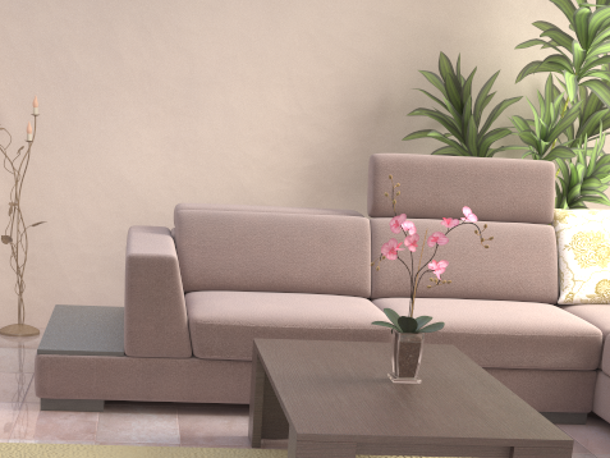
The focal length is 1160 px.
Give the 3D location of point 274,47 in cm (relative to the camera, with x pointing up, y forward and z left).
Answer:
(83, 580, 15)

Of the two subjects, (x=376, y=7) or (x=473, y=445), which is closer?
(x=473, y=445)

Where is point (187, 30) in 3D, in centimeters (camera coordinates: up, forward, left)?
(91, 573, 56)

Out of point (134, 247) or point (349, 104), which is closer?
point (134, 247)

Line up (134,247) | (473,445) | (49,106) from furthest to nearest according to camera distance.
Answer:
(49,106) > (134,247) > (473,445)

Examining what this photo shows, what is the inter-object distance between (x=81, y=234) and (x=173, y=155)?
59 centimetres

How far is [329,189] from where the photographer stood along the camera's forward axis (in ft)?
19.4

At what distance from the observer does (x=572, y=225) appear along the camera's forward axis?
505 cm

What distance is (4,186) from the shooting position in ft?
18.7

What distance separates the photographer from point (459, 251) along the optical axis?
492 cm

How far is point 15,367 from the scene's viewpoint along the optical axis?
486cm

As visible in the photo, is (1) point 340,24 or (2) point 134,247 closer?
(2) point 134,247

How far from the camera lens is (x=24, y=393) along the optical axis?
14.5 ft

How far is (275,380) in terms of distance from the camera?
3.37 meters

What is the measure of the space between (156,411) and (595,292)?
1896 mm

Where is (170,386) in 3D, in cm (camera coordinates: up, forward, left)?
(-57, 423, 49)

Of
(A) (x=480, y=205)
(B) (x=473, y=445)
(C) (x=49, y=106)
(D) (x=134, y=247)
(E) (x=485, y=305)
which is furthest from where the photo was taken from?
(C) (x=49, y=106)

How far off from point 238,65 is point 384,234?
134 cm

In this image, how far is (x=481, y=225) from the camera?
5.01 metres

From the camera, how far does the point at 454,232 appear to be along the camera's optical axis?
4962 mm

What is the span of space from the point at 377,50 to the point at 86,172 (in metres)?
1.51

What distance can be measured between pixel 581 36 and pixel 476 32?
2.29 feet

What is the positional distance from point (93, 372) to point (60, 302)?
1662 millimetres
